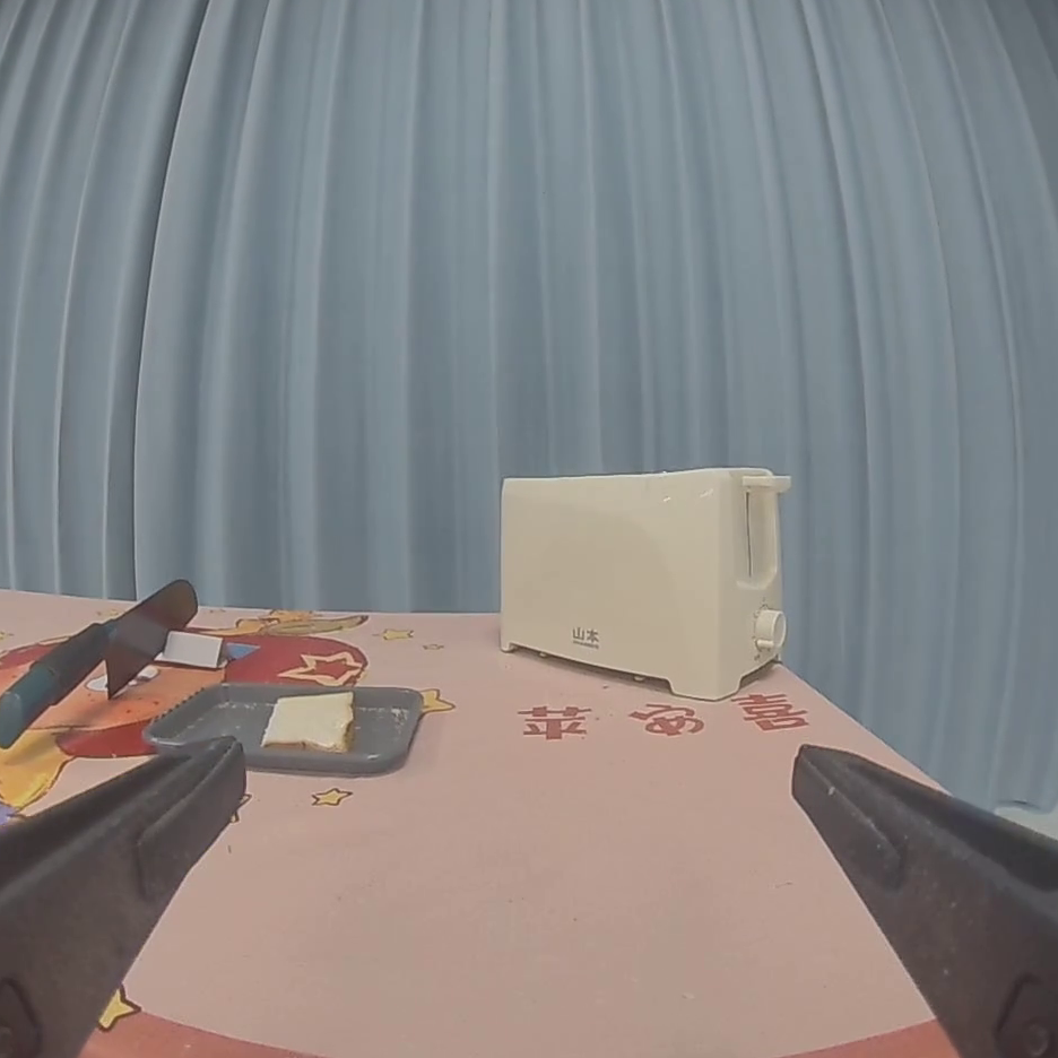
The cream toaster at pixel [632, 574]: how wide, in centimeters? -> 14.9 cm.
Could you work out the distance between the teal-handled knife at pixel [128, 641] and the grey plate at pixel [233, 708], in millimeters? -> 103 mm.
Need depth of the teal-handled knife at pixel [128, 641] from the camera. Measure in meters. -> 0.384 m.
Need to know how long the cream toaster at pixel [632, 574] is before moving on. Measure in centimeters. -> 23.7 cm.
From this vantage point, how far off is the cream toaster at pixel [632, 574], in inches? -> 16.8 in.
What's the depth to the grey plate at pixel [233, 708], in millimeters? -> 369 mm.
